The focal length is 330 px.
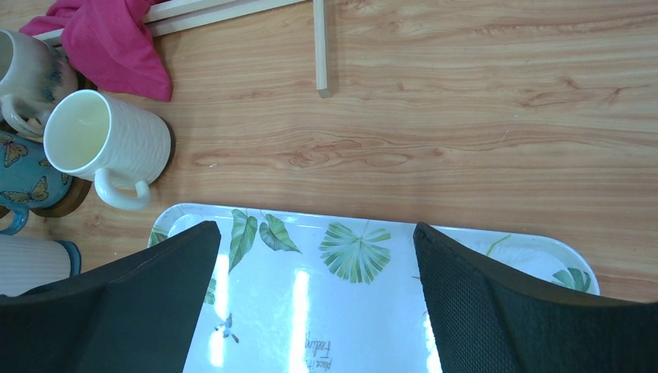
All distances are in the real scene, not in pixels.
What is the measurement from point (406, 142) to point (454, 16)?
151 mm

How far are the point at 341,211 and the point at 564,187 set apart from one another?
0.693 ft

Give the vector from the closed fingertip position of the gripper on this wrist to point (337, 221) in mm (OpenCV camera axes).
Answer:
(17, 19, 198)

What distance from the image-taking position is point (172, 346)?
0.11 m

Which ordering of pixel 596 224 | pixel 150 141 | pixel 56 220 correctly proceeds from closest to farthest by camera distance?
pixel 596 224 → pixel 150 141 → pixel 56 220

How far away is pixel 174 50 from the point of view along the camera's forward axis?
17.83 inches

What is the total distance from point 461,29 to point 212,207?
338 millimetres

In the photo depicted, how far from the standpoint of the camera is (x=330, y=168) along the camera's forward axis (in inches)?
14.44

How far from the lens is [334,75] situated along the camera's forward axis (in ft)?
1.27

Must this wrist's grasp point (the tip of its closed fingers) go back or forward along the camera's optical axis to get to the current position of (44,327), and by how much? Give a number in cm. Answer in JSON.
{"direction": "back", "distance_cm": 9.0}

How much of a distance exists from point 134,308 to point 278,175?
29.8cm

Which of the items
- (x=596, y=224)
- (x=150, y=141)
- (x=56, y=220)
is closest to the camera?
(x=596, y=224)

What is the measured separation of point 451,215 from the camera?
32.7cm

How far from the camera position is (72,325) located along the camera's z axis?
2.57 inches

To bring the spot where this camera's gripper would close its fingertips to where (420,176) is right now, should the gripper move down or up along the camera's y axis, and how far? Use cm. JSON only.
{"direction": "up", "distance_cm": 2.8}

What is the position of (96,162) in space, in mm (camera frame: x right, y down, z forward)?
(-233, -22, 336)

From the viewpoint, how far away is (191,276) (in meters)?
0.12

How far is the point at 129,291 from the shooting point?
3.29 inches

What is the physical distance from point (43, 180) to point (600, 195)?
60.1cm

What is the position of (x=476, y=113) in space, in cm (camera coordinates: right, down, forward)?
(15.3, -7.3, 33.9)

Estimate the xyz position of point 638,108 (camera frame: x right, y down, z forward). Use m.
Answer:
(0.286, -0.070, 0.303)

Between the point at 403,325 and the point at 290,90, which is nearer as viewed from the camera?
the point at 403,325

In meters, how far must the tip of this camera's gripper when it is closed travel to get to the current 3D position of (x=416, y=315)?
0.21

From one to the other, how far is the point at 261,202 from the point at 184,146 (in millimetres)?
133

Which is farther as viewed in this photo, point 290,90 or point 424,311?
point 290,90

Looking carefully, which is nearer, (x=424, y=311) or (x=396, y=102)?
(x=424, y=311)

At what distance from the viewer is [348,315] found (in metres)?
0.33
